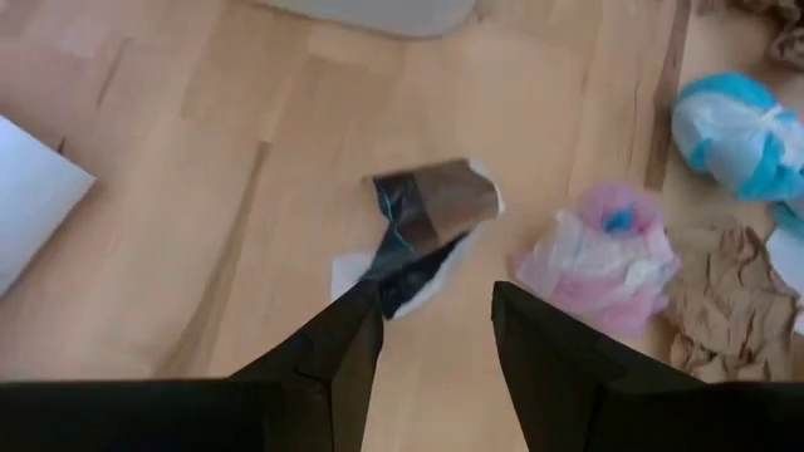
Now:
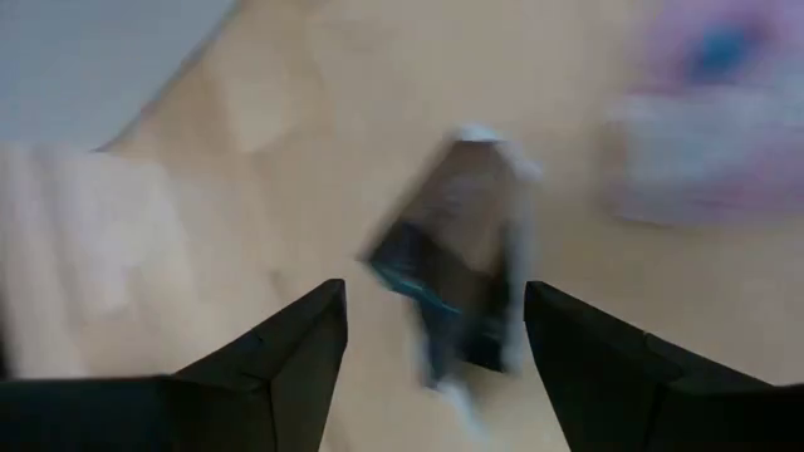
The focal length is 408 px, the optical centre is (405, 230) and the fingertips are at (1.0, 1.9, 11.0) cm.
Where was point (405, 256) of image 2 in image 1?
[400, 200]
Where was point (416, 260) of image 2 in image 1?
[404, 204]
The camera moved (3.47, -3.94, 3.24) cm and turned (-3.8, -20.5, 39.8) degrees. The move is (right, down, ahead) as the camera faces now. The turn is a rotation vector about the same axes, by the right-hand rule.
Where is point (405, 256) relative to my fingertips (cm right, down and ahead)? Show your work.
Match in image 1: (400, 200)
Lens distortion: small
With the camera's turn undone = (400, 200) rotated by (3.8, 20.5, -39.8) degrees = (511, 132)
Disparity in y = 132 - 256 = -124 px
Pixels from centre = 132 - 230 = -98 px
Depth = (focal length × move down - pixels from centre × move ahead) / disparity = (408 × (-3.94) - (-98) × 3.24) / (-124) = (-1607.52 - (-317.52)) / (-124) = -1290 / (-124) = 10.4 cm
Right of the camera = (x - centre x) × depth / focal length = (405 - 405) × 10.4 / 408 = 0.0 cm
Down from the camera = (y - centre y) × depth / focal length = (256 - 230) × 10.4 / 408 = 0.7 cm
Offset = (right, down, depth) - fingertips = (0.0, 0.7, 10.4) - (1.0, 1.9, 11.0) = (-1.0, -1.2, -0.6) cm
Would closing now pinch that exact spot? maybe
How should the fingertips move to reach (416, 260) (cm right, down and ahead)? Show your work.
Match in image 1: (404, 204)
Lens distortion: small
With the camera's turn undone = (404, 204) rotated by (3.8, 20.5, -39.8) degrees = (517, 132)
Disparity in y = 132 - 260 = -128 px
Pixels from centre = 132 - 230 = -98 px
Depth = (focal length × move down - pixels from centre × move ahead) / disparity = (408 × (-3.94) - (-98) × 3.24) / (-128) = (-1607.52 - (-317.52)) / (-128) = -1290 / (-128) = 10.1 cm
Right of the camera = (x - centre x) × depth / focal length = (416 - 405) × 10.1 / 408 = 0.3 cm
Down from the camera = (y - centre y) × depth / focal length = (260 - 230) × 10.1 / 408 = 0.7 cm
Offset = (right, down, depth) - fingertips = (0.3, 0.7, 10.1) - (1.0, 1.9, 11.0) = (-0.7, -1.2, -0.9) cm
Would closing now pinch that exact spot? maybe
